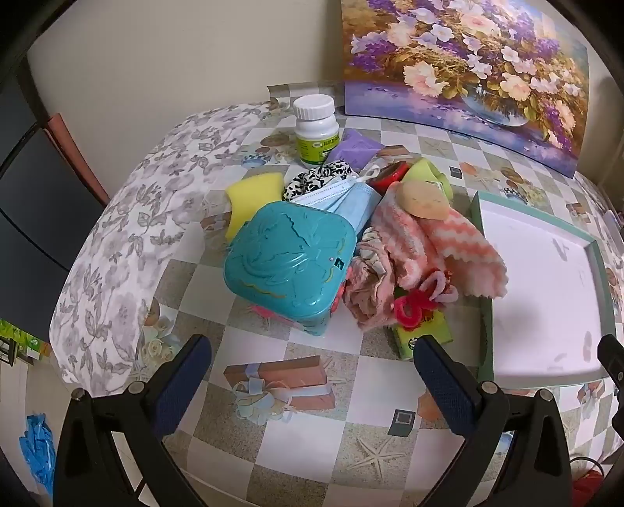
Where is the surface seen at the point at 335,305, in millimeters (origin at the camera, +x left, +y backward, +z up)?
(-18, -176, -28)

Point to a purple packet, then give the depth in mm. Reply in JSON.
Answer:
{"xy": [353, 146], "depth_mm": 273}

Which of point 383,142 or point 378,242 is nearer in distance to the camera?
point 378,242

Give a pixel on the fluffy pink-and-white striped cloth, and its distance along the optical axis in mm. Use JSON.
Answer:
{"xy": [441, 242], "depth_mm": 178}

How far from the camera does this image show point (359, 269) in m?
0.194

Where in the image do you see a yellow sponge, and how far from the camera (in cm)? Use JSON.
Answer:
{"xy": [254, 197], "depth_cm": 26.7}

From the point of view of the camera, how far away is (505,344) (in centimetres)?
17.6

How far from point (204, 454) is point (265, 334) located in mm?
144

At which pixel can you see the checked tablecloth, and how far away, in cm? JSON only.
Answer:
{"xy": [351, 421], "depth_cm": 17.1}

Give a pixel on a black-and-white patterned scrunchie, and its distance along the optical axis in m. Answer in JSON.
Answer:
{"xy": [316, 178], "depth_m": 0.255}

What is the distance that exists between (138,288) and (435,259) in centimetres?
34.9

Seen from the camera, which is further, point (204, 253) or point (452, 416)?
point (204, 253)

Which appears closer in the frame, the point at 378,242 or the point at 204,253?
the point at 378,242

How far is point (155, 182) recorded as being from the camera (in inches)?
15.08

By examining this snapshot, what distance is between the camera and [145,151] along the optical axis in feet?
2.314

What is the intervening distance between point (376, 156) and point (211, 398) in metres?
0.379

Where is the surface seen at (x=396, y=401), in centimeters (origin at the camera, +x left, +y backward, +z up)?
(-7.4, -17.5, -11.5)

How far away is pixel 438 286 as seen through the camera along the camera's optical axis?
0.508 feet

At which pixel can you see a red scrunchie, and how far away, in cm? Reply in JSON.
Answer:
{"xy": [410, 308], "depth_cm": 16.8}

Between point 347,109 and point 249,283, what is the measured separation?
0.417m

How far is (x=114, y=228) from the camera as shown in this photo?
0.339 m

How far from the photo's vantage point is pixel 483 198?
241mm

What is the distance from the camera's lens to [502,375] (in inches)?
6.38
